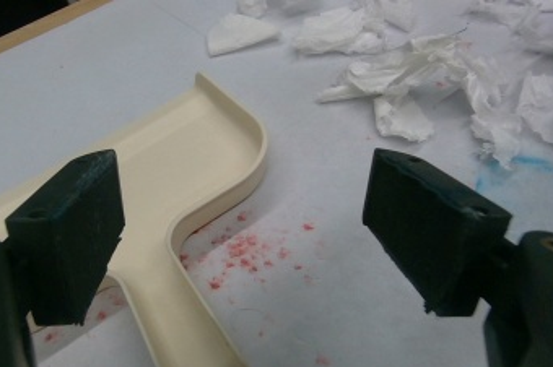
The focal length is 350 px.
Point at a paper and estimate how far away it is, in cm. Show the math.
Pixel: (239, 31)
Opposite edges: (208, 40), (262, 22)
Span in pixels = sqrt((262 - 208)**2 + (40 - 22)**2) = 57 px
Physical span ~ 4.4 cm
Distance from the camera = focal length * physical span / span in pixels = 350 * 4.4 / 57 = 27.0 cm
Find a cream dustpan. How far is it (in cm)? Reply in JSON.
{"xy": [191, 150], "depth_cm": 20.8}
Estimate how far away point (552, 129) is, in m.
0.173
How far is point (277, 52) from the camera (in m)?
0.255
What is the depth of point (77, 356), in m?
0.148
